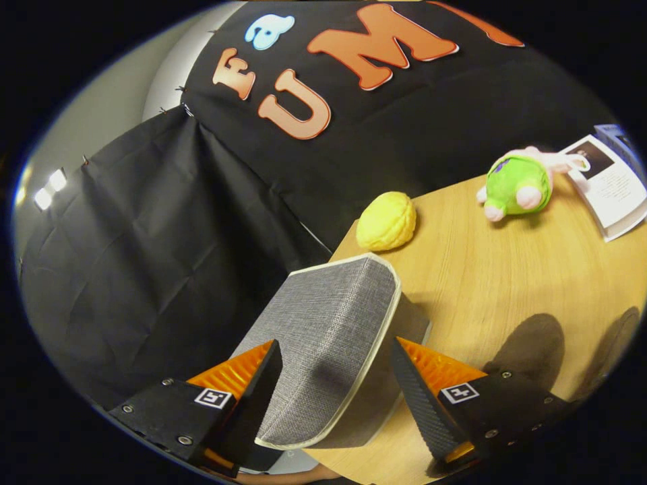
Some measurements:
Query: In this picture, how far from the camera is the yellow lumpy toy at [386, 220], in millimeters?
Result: ~462 mm
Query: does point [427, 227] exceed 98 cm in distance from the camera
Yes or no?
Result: no
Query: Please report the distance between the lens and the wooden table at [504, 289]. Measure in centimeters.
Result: ~22.2 cm
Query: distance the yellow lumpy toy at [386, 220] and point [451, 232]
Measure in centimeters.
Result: ~14.5 cm
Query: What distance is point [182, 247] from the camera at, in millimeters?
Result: ~786 mm
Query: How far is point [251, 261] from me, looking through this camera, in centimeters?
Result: ~91.0 cm
